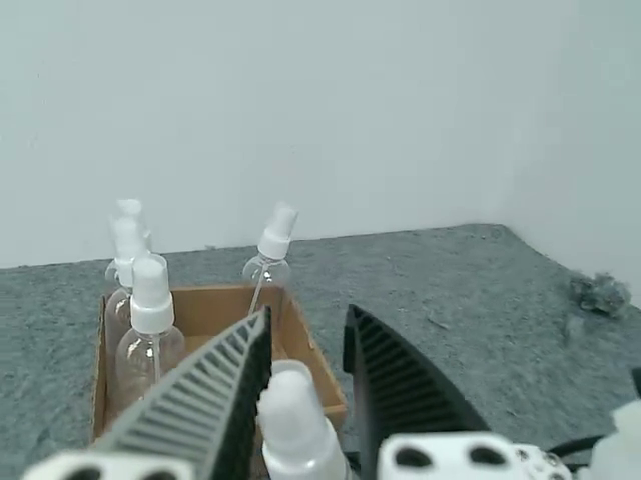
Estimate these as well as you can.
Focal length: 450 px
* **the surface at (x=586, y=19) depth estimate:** 0.60 m
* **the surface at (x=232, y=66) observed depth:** 0.47 m
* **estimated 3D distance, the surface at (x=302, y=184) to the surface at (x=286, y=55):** 0.16 m
